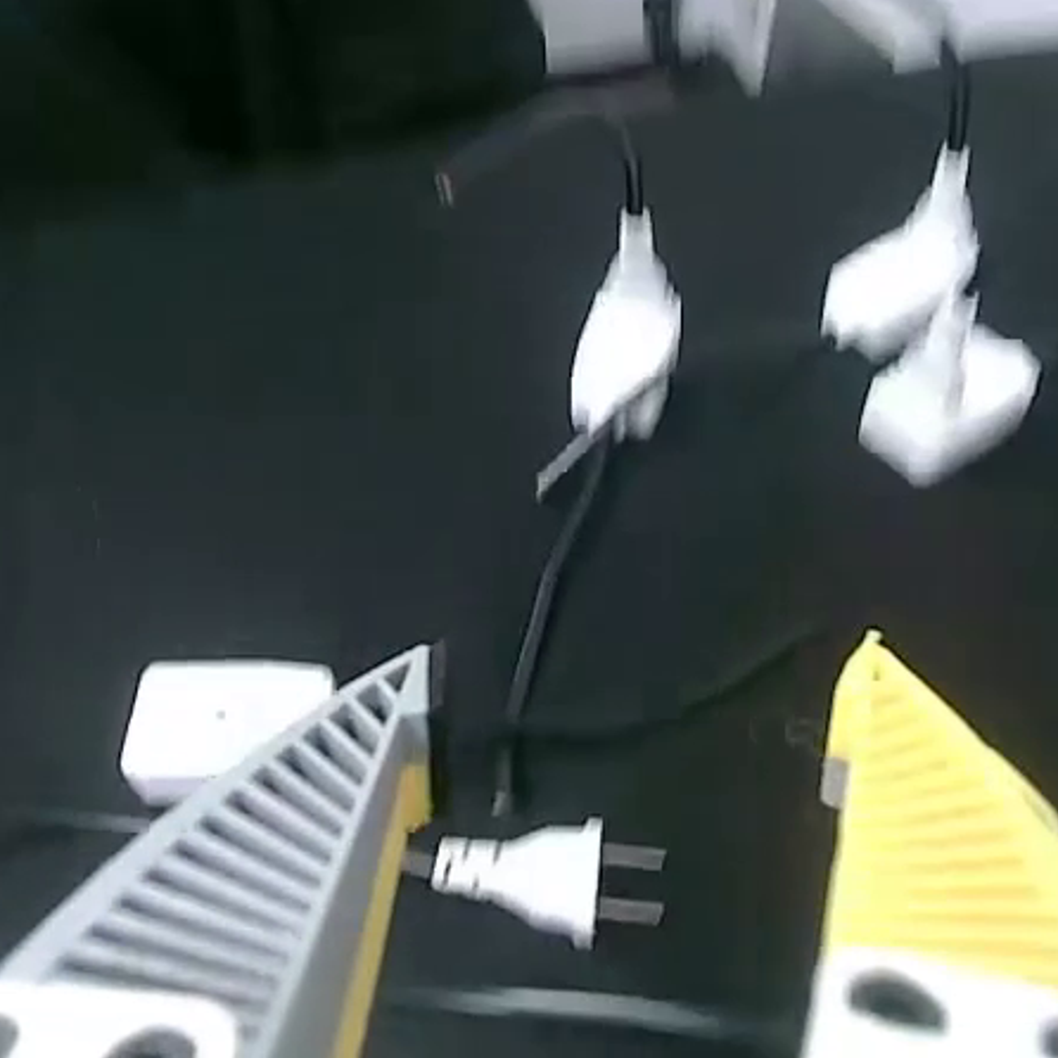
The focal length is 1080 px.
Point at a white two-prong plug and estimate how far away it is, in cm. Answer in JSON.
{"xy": [542, 876], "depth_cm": 24.8}
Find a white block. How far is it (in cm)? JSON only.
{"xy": [205, 715], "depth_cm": 26.5}
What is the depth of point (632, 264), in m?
0.34
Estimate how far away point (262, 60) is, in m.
0.49
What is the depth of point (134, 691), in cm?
28.1
